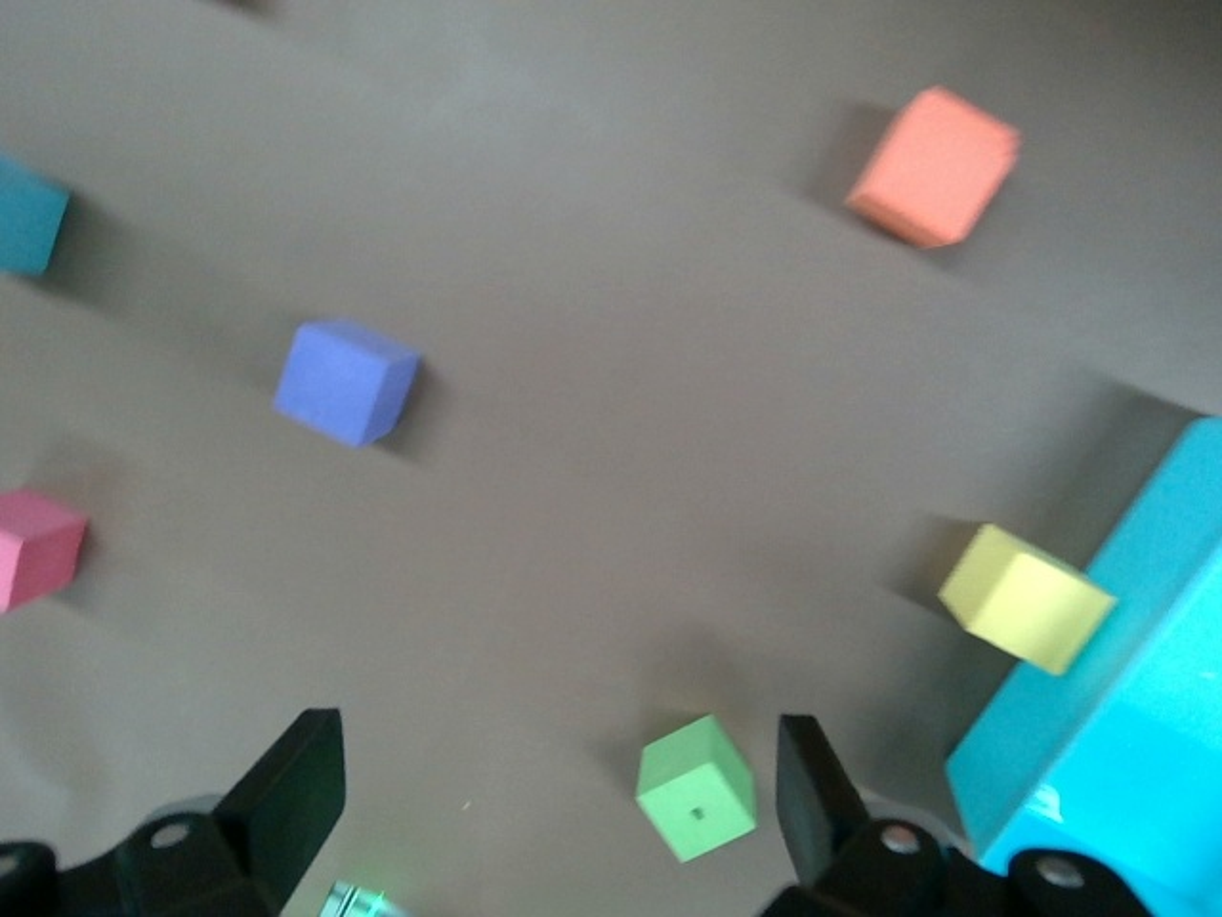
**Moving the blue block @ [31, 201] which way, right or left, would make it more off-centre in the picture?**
Left.

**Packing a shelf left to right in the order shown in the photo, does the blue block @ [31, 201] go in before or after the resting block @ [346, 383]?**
Before.

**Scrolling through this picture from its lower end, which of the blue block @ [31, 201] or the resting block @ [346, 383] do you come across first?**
The resting block.

